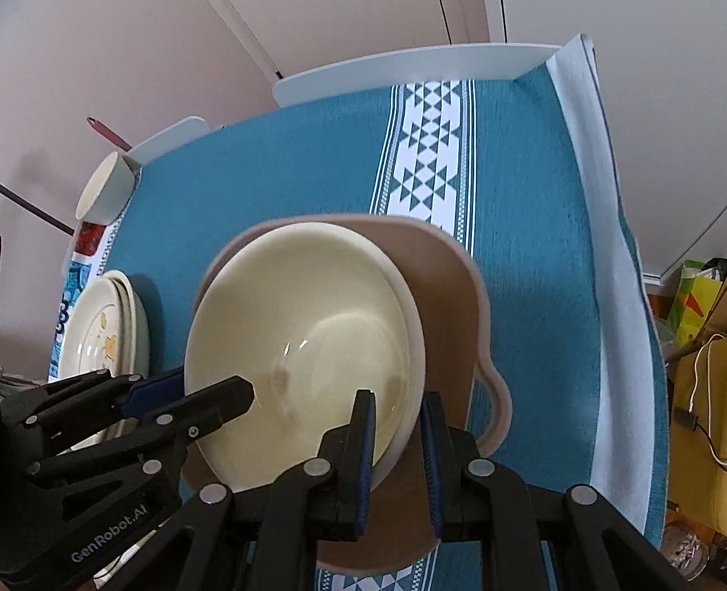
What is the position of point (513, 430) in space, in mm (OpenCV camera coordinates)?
(74, 67, 147)

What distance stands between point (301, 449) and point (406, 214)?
14.7 cm

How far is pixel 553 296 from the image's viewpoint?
161 mm

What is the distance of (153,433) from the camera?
0.332 feet

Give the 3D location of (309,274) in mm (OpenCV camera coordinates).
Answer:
(-24, -9, 148)

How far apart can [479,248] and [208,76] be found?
46.88 inches

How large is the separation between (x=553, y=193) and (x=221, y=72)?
4.052ft

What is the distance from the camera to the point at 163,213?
12.23 inches

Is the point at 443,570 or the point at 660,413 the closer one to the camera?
the point at 660,413

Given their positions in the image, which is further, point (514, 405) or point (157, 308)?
point (157, 308)

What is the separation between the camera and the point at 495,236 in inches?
7.19

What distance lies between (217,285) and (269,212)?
116 mm

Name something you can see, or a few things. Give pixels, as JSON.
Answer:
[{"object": "small cream cup", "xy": [104, 188]}]

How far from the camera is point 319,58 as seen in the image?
1046mm

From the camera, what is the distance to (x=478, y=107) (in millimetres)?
214

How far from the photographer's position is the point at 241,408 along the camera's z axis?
0.449ft

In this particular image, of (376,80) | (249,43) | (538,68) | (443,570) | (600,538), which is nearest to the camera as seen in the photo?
(600,538)

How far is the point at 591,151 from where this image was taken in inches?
5.93
